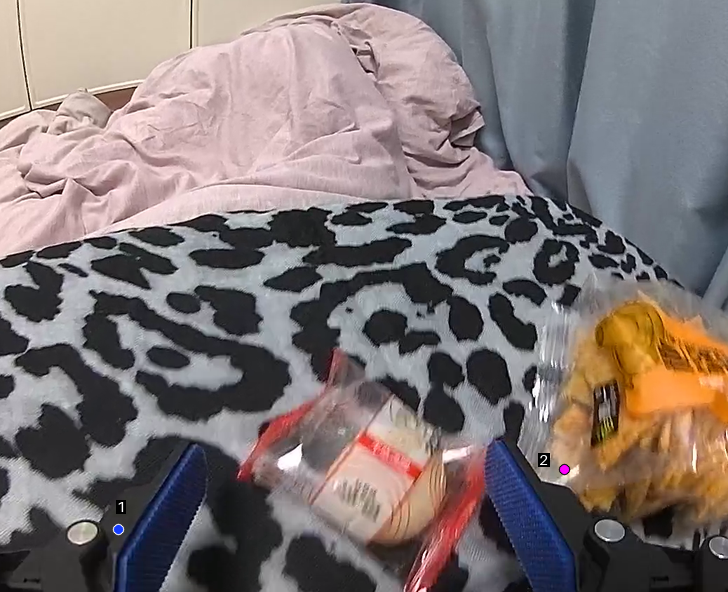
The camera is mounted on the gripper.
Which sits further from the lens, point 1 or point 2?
Point 2.

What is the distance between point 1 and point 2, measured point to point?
6 inches.

